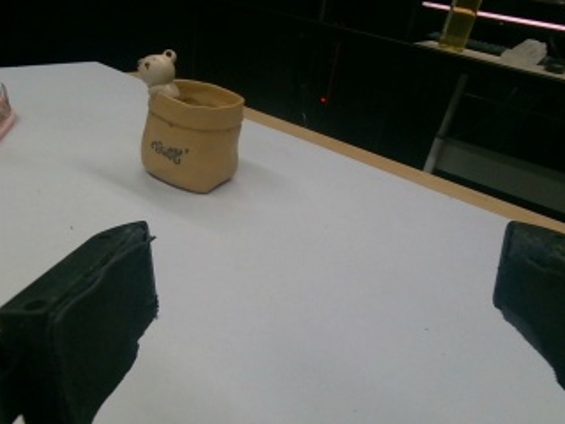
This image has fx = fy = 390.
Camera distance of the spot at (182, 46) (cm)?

151.9 cm

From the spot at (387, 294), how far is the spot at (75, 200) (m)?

0.241 m

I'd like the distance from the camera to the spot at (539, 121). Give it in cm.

143.0 cm

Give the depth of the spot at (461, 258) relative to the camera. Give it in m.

0.311 m

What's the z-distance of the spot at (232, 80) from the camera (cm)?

174.0 cm

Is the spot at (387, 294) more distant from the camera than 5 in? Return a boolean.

true

